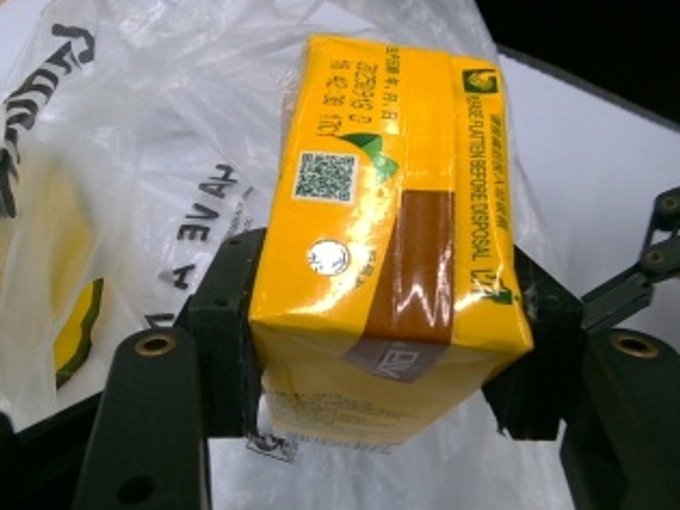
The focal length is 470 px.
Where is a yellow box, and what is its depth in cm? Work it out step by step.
Location: (389, 325)
Edge pixels: (268, 229), (510, 264)
Size in pixels = √((510 − 268)² + (264 − 229)²) = 245 px
Actual size ≈ 4.0 cm
Distance from the camera = focal length × actual size ÷ size in pixels = 470 × 4.0 ÷ 245 = 7.7 cm
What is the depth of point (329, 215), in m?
0.079
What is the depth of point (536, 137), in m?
0.308
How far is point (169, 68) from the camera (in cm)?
22.4
